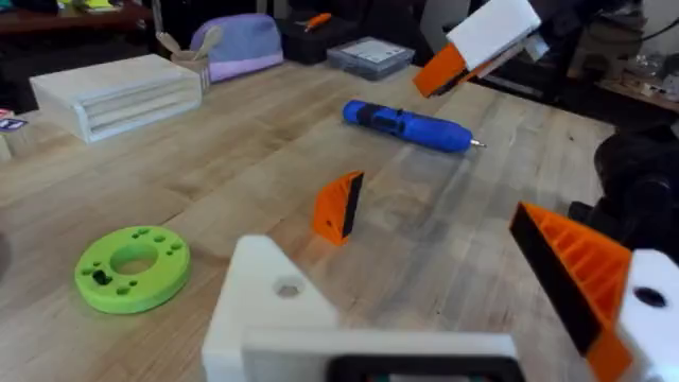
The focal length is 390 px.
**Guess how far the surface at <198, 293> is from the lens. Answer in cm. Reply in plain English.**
The surface at <198, 293> appears at a camera distance of 33.8 cm.

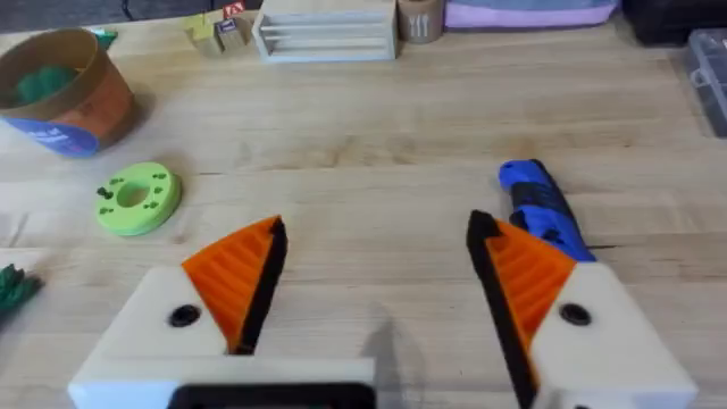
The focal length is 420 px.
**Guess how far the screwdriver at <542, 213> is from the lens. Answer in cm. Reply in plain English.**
The screwdriver at <542, 213> appears at a camera distance of 37.4 cm.

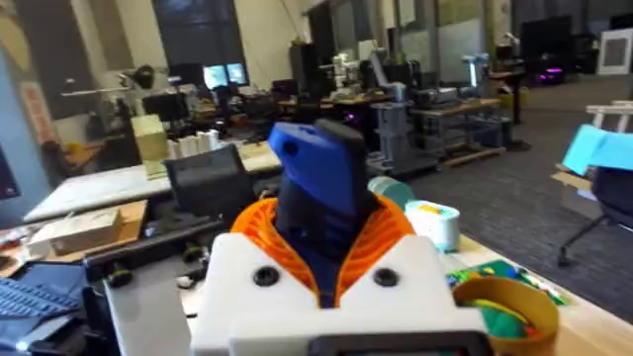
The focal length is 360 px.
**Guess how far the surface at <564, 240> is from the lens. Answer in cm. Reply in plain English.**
The surface at <564, 240> appears at a camera distance of 249.1 cm.

